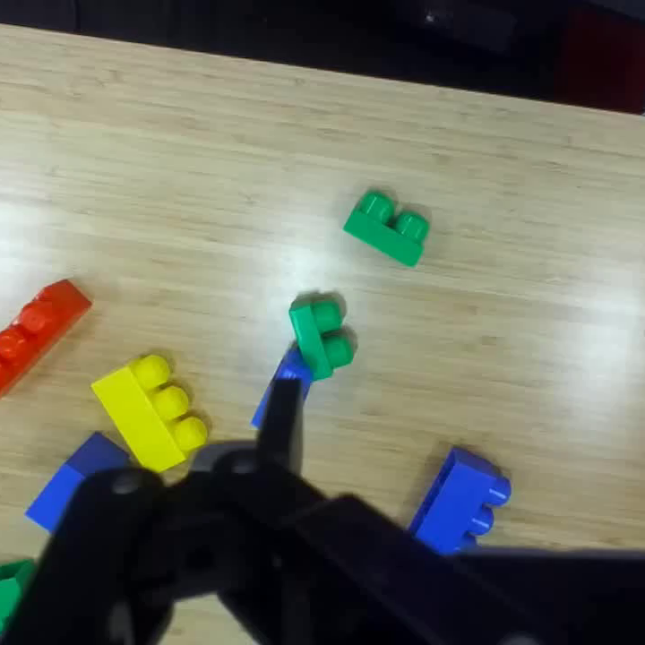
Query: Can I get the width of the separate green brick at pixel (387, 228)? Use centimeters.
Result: about 6 cm
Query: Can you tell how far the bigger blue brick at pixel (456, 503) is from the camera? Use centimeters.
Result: about 56 cm
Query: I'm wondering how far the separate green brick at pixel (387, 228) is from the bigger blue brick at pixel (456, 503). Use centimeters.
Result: about 24 cm
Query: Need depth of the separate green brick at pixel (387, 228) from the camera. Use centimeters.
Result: about 50 cm
